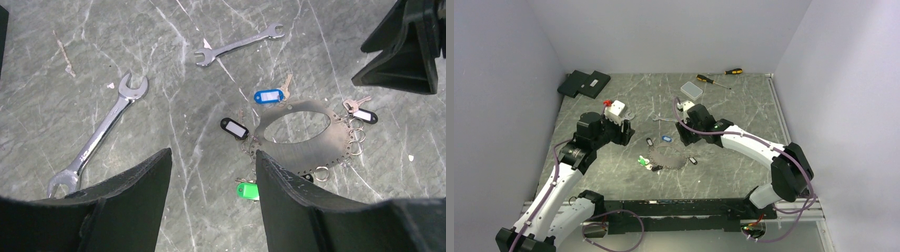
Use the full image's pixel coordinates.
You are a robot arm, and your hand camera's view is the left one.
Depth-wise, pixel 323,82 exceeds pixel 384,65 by 16 cm.
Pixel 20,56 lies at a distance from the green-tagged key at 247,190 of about 45 cm.
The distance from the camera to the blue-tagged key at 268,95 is 38 cm.
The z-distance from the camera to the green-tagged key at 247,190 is 34 cm.
